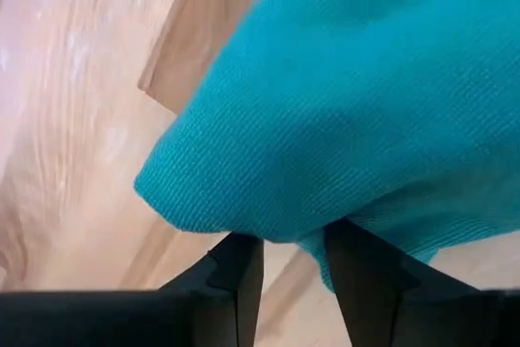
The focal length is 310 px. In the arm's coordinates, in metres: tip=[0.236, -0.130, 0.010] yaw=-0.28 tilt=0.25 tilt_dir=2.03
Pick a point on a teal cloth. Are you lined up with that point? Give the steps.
Teal cloth: at (378, 114)
Where the gripper would land: (298, 231)
Gap right in the picture ~ 0.023 m
Gap up in the picture ~ 0.040 m
Picture right, in the arm's axes = (cos(yaw), sin(yaw)) = (cos(-0.28), sin(-0.28)) = (0.961, -0.276)
Picture up, in the arm's axes = (-sin(yaw), cos(yaw)) = (0.276, 0.961)
Move = gap right * picture right + gap up * picture up = 0.023 * (0.961, -0.276) + 0.040 * (0.276, 0.961) = (0.033, 0.032) m
New position = tip + move = (0.236, -0.130) + (0.033, 0.032) = (0.269, -0.098) m
Length of the move = sqrt(0.033**2 + 0.032**2) = 0.046 m
Lined up (within 0.02 m)? 0.046 >= 0.02, so no
